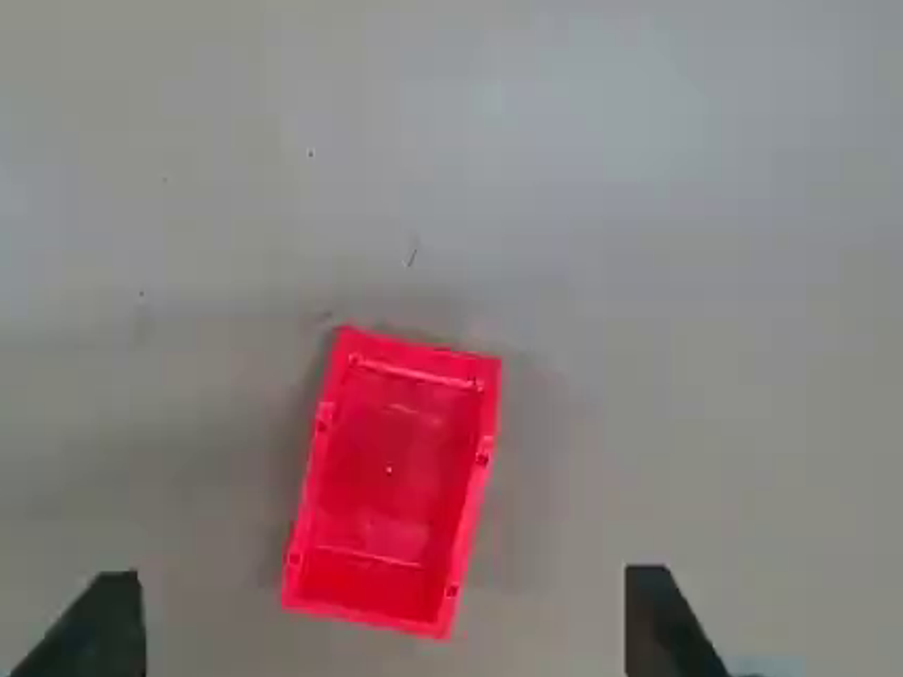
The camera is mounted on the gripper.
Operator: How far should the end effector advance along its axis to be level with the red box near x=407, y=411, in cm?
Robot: 40.7 cm ahead.
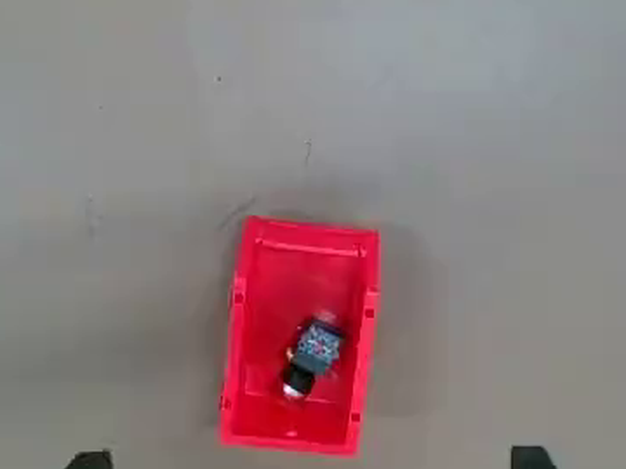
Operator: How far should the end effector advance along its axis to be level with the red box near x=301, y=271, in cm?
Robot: 42.5 cm ahead.
